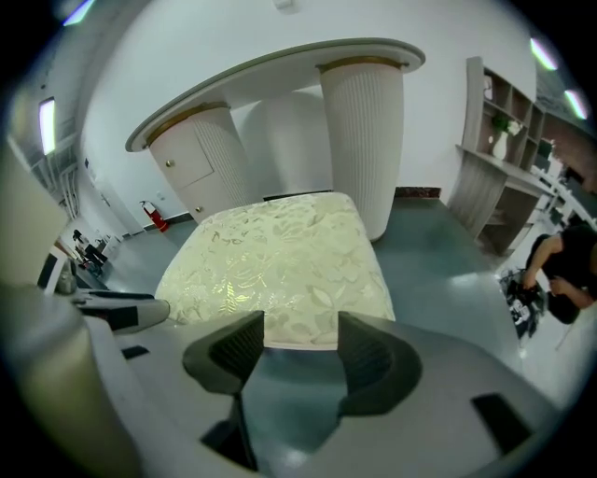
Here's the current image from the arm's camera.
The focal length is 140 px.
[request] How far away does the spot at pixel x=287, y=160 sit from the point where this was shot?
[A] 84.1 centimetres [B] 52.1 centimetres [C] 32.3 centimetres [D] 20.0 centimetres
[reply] [A] 84.1 centimetres
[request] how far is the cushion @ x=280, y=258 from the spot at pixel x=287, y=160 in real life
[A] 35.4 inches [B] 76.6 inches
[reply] [A] 35.4 inches
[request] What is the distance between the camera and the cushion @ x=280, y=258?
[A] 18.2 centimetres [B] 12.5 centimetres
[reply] [B] 12.5 centimetres
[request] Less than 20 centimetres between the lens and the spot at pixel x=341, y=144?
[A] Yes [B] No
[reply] [B] No
